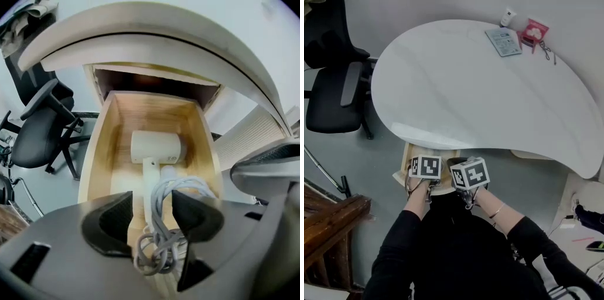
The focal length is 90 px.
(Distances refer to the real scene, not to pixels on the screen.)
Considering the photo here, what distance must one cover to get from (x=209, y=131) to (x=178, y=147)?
2.87 inches

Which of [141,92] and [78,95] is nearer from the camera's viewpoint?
[141,92]

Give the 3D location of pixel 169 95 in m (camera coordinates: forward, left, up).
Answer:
(0.188, -0.045, 0.129)

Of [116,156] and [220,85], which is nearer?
[220,85]

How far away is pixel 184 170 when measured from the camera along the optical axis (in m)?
0.214

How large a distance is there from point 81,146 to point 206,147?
3.192 feet

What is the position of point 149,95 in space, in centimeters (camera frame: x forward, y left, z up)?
(18.2, 0.1, 12.3)

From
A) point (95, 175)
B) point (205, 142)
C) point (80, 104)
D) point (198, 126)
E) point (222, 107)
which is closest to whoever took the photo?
point (95, 175)

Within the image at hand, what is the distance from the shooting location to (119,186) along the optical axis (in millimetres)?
193

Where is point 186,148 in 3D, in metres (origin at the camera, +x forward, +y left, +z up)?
(0.180, -0.078, 0.003)

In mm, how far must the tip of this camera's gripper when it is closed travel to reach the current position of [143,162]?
67

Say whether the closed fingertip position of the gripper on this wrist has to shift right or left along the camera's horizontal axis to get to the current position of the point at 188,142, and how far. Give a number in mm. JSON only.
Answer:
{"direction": "right", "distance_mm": 92}

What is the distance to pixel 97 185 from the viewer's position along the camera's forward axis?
130mm

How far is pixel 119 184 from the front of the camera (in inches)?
7.65

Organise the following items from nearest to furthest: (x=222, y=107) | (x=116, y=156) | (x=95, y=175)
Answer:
1. (x=95, y=175)
2. (x=116, y=156)
3. (x=222, y=107)

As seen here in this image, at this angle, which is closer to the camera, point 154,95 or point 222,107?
point 154,95

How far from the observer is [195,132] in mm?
190

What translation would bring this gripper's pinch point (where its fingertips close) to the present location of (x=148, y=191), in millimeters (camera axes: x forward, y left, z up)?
(30, 11, -17)

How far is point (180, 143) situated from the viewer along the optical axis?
171mm

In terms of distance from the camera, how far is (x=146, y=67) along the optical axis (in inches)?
3.30

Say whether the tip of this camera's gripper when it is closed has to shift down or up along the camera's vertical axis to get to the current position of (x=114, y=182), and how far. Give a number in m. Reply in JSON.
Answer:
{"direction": "down", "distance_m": 0.024}

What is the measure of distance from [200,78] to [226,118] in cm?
93.1

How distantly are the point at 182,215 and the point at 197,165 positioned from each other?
12.9cm

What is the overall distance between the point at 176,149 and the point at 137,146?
7.5 centimetres

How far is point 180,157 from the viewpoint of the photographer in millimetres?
178

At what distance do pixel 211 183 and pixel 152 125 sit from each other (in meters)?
0.210

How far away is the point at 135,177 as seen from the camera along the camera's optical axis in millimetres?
204
